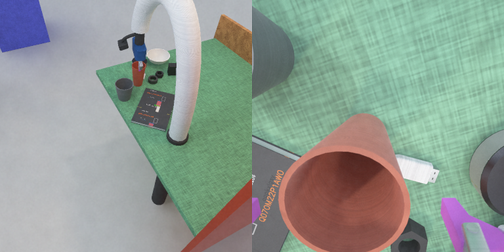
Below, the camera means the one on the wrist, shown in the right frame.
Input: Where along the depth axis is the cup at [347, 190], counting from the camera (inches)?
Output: It's about 6.4in away.
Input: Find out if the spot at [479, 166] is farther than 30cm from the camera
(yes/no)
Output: No.
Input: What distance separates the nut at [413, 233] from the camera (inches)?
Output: It's about 8.7in away.
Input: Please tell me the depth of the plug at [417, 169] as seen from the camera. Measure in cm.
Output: About 21.1cm from the camera.
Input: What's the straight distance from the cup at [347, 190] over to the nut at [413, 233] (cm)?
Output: Around 10.8cm, point to point.
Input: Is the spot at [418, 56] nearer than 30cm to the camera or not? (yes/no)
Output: Yes.
